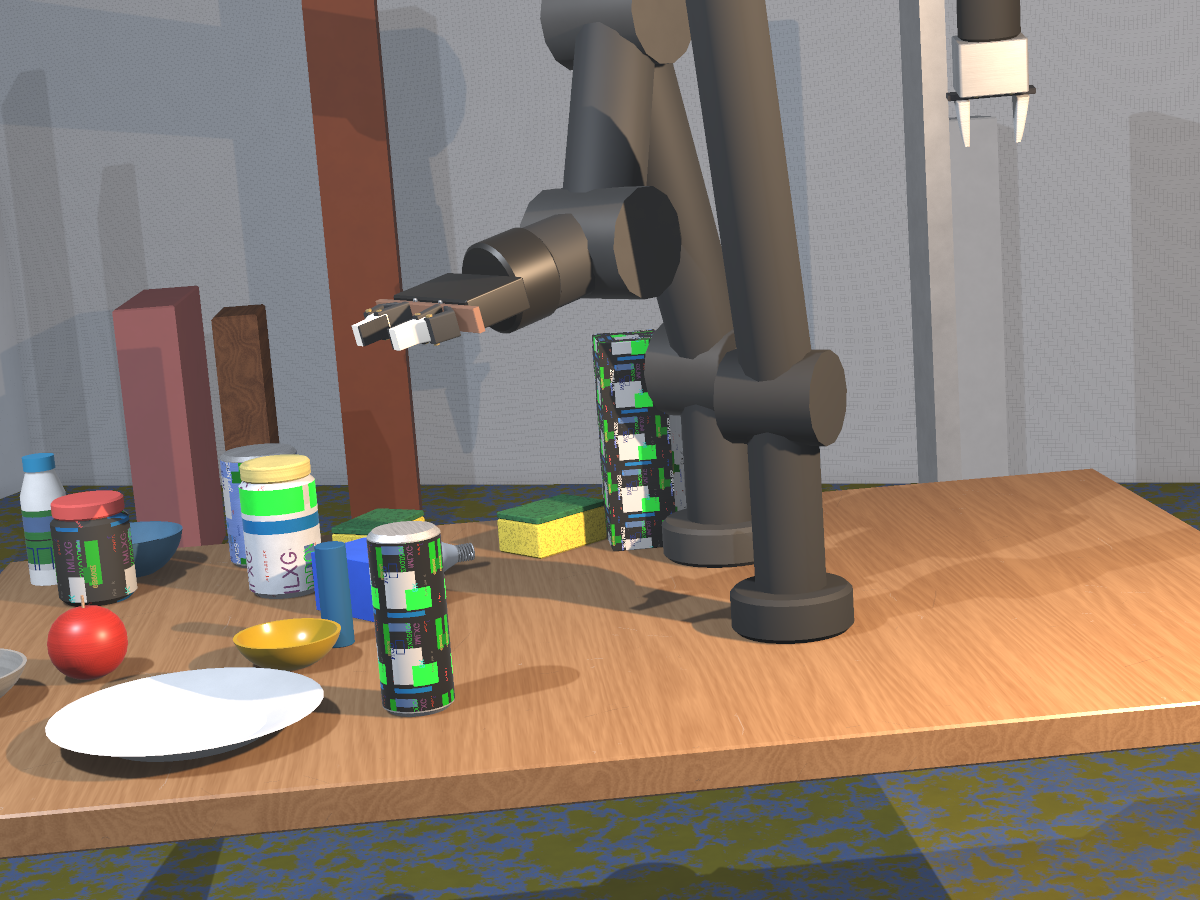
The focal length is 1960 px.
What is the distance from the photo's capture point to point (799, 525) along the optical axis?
151.7 cm

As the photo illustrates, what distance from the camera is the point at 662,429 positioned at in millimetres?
1832

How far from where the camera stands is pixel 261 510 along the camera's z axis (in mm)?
1744

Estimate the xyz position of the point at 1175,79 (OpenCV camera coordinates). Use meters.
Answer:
(1.359, -0.875, 4.621)

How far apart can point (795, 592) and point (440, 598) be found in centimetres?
29.5

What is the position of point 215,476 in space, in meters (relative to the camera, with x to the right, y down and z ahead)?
(-0.956, 0.066, 4.866)

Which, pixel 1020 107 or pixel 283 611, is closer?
pixel 283 611

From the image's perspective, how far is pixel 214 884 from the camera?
9.060ft

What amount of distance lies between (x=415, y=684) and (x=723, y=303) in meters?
0.506

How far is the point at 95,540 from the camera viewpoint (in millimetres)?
1769

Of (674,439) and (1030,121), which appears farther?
(1030,121)

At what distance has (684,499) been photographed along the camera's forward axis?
6.274 ft

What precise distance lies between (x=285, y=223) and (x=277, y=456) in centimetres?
371.6

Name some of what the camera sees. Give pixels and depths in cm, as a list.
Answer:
- sponge (551, 526): 184.6 cm
- jar (92, 548): 176.9 cm

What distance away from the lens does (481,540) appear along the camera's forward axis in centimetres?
193.4

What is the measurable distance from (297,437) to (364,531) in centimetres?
367.8

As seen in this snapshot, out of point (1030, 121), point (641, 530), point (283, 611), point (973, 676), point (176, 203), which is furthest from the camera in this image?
point (176, 203)

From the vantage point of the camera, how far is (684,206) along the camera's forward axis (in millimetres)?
1681
